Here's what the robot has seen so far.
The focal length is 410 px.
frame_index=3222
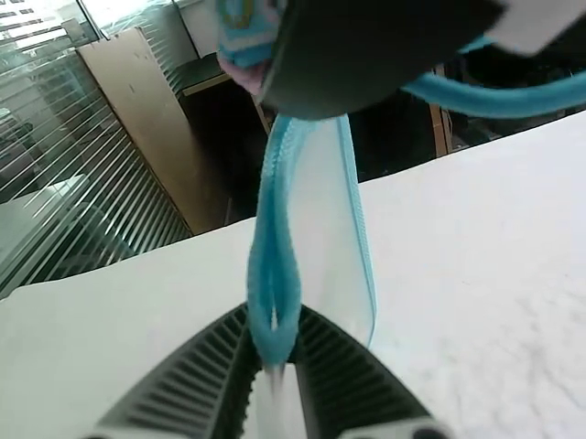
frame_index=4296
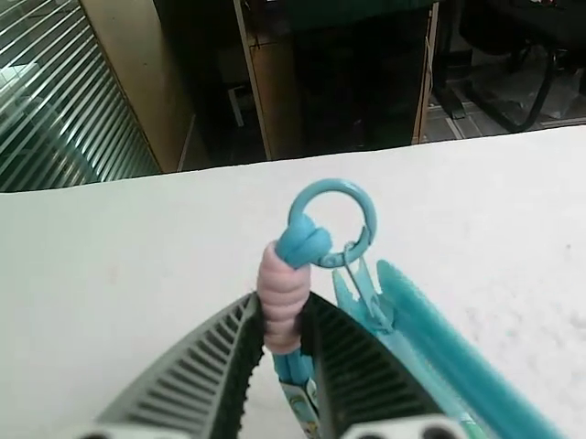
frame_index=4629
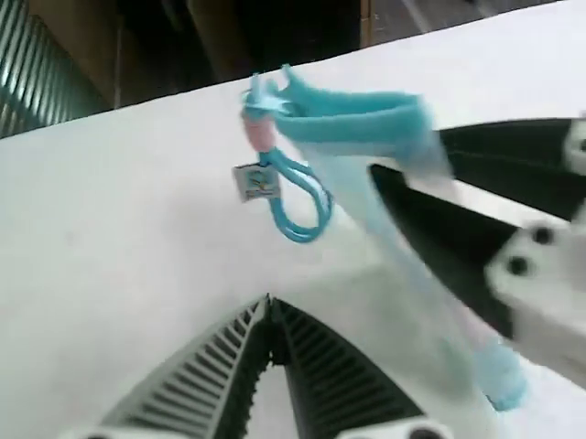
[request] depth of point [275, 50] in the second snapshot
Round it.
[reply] 134 cm
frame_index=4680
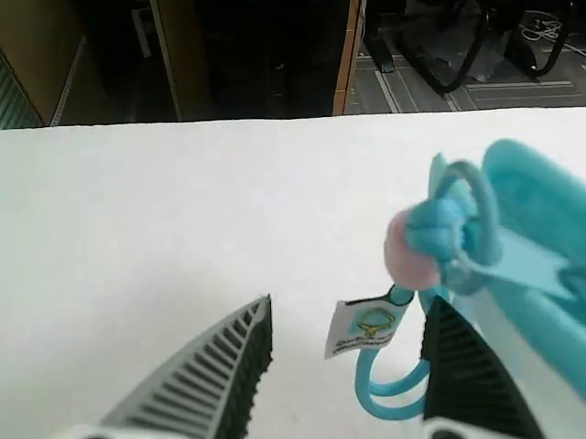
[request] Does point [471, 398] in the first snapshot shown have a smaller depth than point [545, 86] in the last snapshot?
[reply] Yes
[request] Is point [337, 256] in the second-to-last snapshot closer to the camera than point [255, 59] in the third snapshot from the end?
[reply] Yes
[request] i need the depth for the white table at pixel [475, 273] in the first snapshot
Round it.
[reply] 34 cm
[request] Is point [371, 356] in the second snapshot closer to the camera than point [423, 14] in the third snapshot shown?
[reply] Yes
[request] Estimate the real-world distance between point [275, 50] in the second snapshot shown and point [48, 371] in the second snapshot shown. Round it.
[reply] 121 cm
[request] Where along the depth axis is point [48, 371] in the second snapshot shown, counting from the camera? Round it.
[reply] 35 cm
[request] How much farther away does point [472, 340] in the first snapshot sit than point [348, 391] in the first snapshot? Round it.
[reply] 20 cm
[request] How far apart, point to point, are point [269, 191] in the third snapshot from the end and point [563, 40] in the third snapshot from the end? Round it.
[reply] 156 cm
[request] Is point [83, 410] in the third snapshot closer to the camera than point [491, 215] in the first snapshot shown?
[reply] Yes
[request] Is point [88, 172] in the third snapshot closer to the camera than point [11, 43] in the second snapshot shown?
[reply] Yes
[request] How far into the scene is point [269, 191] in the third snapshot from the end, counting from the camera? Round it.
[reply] 49 cm
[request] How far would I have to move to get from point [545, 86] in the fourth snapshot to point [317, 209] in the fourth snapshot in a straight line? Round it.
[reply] 185 cm
